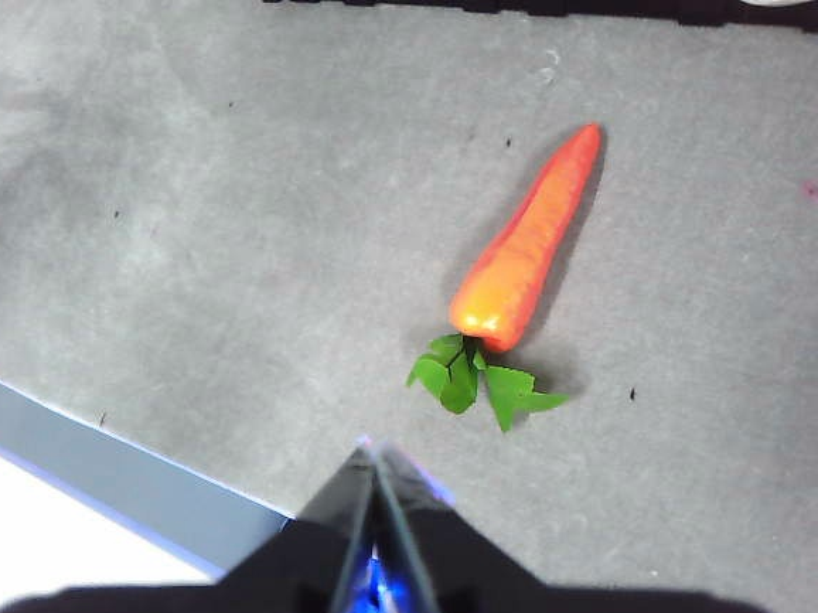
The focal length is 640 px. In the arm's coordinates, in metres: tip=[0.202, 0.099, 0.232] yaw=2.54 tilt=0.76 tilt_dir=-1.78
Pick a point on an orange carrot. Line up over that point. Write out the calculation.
Orange carrot: at (528, 245)
Where the gripper would land: (520, 515)
Error right in the picture ~ 0.018 m
Error up in the picture ~ 0.137 m
Picture right, in the arm's axes = (cos(yaw), sin(yaw)) = (cos(2.54), sin(2.54)) = (-0.824, 0.566)
Picture up, in the arm's axes = (-sin(yaw), cos(yaw)) = (-0.566, -0.824)
Move = error right * picture right + error up * picture up = 0.018 * (-0.824, 0.566) + 0.137 * (-0.566, -0.824) = (-0.092, -0.103) m
New position = tip + move = (0.202, 0.099) + (-0.092, -0.103) = (0.110, -0.004) m
Distance to move = sqrt((-0.092)**2 + (-0.103)**2) = 0.138 m
Lined up before moving (within 0.02 m)? 0.138 >= 0.02, so no
